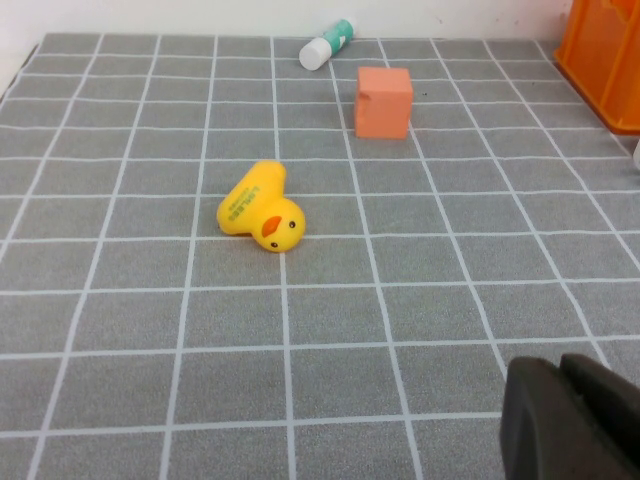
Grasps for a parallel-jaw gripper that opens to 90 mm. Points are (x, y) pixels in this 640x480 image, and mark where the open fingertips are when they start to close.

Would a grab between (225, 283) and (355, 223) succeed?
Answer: No

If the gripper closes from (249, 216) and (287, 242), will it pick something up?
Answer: No

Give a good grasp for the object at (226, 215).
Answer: [[198, 228], [324, 226]]

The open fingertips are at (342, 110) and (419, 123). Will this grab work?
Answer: Yes

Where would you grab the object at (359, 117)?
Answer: [[340, 112], [420, 117]]

